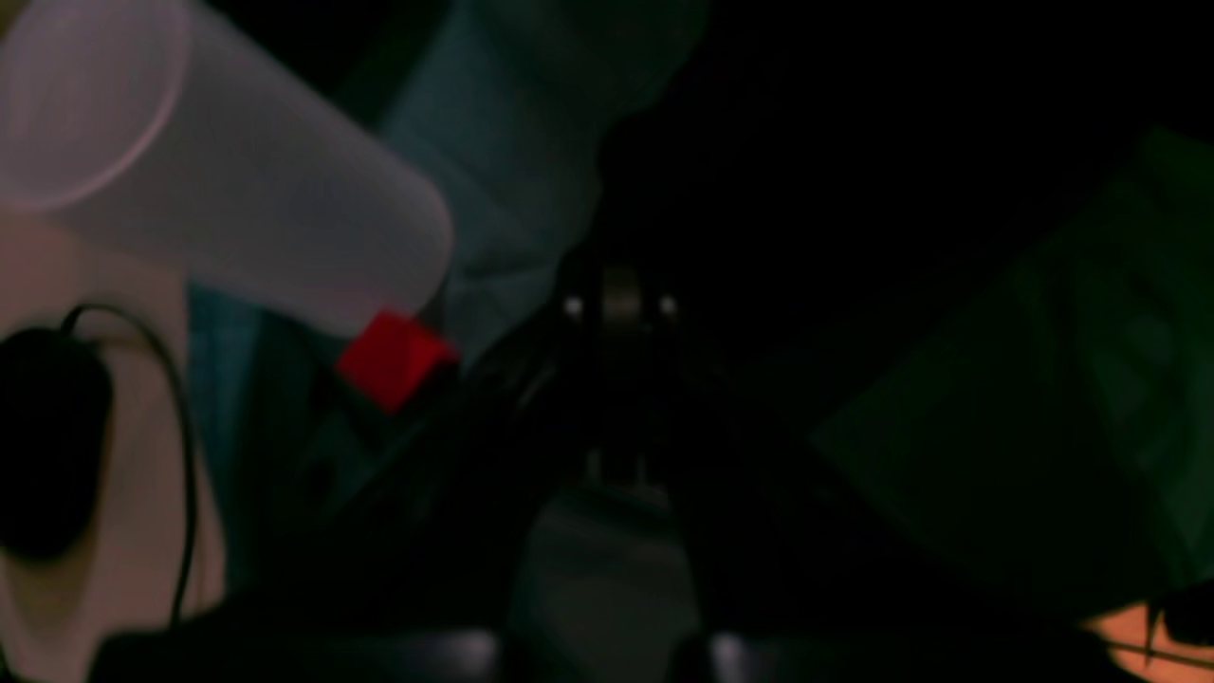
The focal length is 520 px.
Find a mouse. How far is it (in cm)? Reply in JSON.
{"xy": [57, 382], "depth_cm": 20.5}
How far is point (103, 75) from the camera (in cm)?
10.1
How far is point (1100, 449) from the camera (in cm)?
22.3
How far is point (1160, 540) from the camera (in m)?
0.220
